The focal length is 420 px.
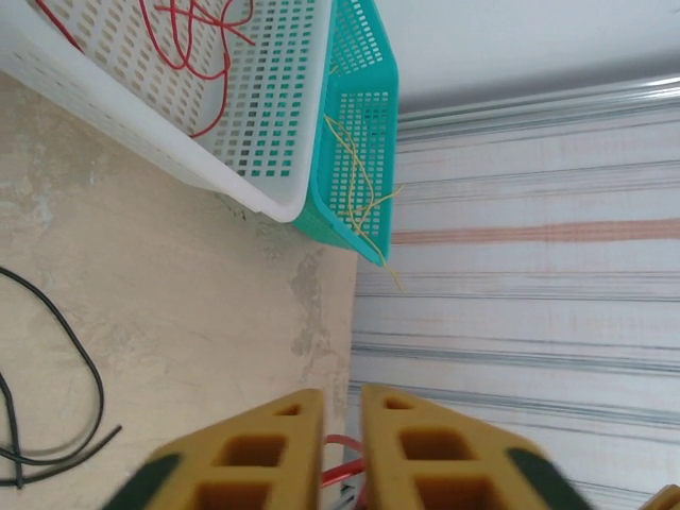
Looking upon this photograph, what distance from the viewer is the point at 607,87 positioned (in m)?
0.755

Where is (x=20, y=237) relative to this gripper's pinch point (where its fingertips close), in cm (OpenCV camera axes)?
(-19.4, -4.3, 15.7)

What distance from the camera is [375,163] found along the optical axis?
0.651 meters

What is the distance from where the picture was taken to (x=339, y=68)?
2.196 feet

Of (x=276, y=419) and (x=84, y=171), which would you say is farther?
(x=84, y=171)

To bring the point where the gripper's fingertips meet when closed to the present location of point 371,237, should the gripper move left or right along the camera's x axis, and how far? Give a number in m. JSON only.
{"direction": "right", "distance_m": 0.052}

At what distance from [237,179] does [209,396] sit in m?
0.237

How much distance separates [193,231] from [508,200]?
0.617 m

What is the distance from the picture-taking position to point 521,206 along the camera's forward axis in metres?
0.777

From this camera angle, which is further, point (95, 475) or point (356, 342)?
point (356, 342)

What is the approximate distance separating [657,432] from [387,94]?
669mm

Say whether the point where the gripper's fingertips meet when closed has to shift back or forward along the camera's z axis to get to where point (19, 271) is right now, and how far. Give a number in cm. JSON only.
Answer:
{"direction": "forward", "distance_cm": 15.6}

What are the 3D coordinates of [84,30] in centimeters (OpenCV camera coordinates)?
(-17.4, -15.4, 28.4)

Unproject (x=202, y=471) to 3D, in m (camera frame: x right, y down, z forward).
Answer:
(-0.020, 0.032, 0.060)

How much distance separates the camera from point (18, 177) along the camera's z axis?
0.250 m

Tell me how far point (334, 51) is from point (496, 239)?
44.2 centimetres

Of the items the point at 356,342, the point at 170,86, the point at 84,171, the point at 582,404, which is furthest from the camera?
the point at 356,342

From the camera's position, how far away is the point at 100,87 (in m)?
0.188

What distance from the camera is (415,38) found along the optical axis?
75.0 cm

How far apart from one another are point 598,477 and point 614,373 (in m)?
0.160

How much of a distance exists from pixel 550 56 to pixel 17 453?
36.32 inches

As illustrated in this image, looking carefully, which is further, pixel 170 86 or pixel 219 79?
pixel 219 79

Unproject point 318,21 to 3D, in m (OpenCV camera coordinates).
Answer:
(-0.018, -0.233, 0.415)

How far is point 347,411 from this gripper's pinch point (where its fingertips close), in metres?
0.741

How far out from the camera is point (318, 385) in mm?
626

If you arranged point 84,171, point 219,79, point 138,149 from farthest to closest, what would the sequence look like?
1. point 219,79
2. point 138,149
3. point 84,171

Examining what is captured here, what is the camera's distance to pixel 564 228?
73.8cm
